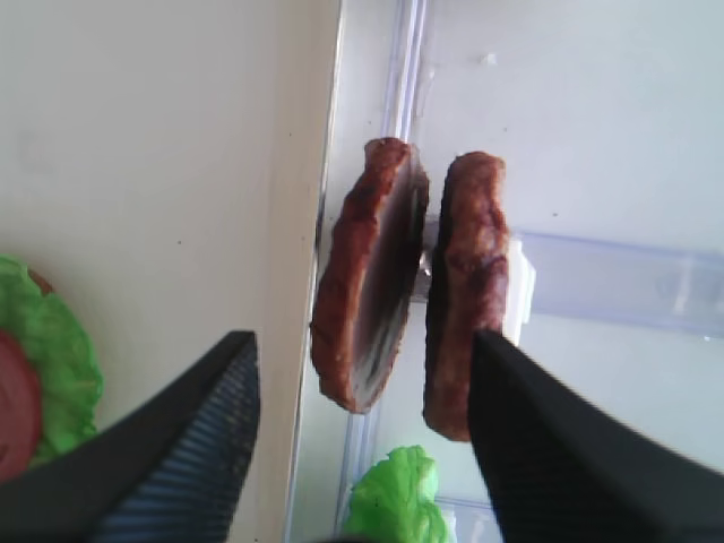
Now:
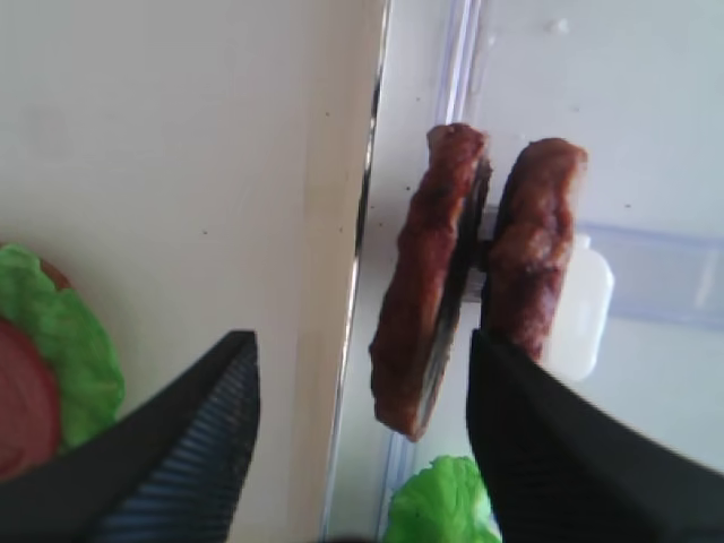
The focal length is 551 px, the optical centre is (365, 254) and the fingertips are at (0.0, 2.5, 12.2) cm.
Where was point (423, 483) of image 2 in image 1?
[381, 473]
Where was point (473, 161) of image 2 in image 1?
[397, 166]
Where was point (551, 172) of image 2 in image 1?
[478, 179]
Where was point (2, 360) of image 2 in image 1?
out of view
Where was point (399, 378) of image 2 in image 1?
[332, 347]
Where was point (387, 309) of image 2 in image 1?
[323, 288]
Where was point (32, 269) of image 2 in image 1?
[20, 275]
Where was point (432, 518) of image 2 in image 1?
[389, 507]
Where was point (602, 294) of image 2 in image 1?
[528, 287]
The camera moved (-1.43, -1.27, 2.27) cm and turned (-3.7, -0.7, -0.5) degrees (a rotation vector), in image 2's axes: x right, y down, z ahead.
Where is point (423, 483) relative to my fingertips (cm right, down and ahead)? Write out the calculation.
Match in image 1: (381, 473)
Lens distortion: small
Without the rotation = (381, 473) rotated by (3.7, 0.7, 0.5) degrees = (386, 433)
Disparity in y = 433 - 483 = -50 px
Pixels from centre = 433 - 254 = 179 px
Depth = (focal length * move down - pixels from centre * move ahead) / disparity = (551 * (-1.27) - 179 * 2.27) / (-50) = (-699.77 - 406.33) / (-50) = -1106.1 / (-50) = 22.1 cm
Right of the camera = (x - centre x) * depth / focal length = (423 - 365) * 22.1 / 551 = 2.3 cm
Down from the camera = (y - centre y) * depth / focal length = (483 - 254) * 22.1 / 551 = 9.2 cm
From the fingertips = (right, down, depth) - fingertips = (2.3, 9.2, 22.1) - (0.0, 2.5, 12.2) = (2.3, 6.7, 9.9) cm
Between the fingers? no
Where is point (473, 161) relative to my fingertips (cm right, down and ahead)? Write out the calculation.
Match in image 1: (397, 166)
Lens distortion: small
Without the rotation = (397, 166) rotated by (3.7, 0.7, 0.5) degrees = (405, 129)
Disparity in x = 405 - 473 = -68 px
Pixels from centre = 405 - 365 = 40 px
Depth = (focal length * move right - pixels from centre * move ahead) / disparity = (551 * (-1.43) - 40 * 2.27) / (-68) = (-787.93 - 90.8) / (-68) = -878.73 / (-68) = 12.9 cm
Right of the camera = (x - centre x) * depth / focal length = (473 - 365) * 12.9 / 551 = 2.5 cm
Down from the camera = (y - centre y) * depth / focal length = (161 - 254) * 12.9 / 551 = -2.2 cm
From the fingertips = (right, down, depth) - fingertips = (2.5, -2.2, 12.9) - (0.0, 2.5, 12.2) = (2.5, -4.7, 0.7) cm
Between the fingers? no
